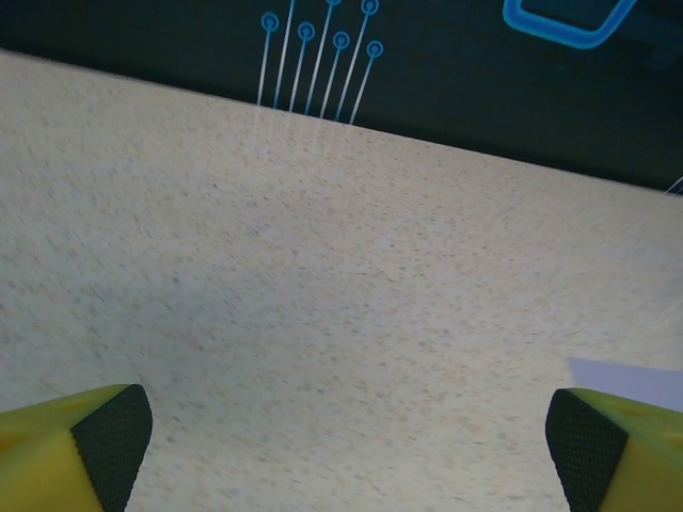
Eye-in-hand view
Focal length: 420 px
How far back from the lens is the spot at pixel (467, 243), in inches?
16.2 in
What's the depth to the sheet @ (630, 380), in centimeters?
35.5 cm
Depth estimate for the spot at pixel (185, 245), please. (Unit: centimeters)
32.0 cm
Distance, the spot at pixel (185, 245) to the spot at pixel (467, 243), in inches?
10.3 in
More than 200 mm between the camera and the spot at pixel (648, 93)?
yes
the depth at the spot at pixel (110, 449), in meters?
0.079 m
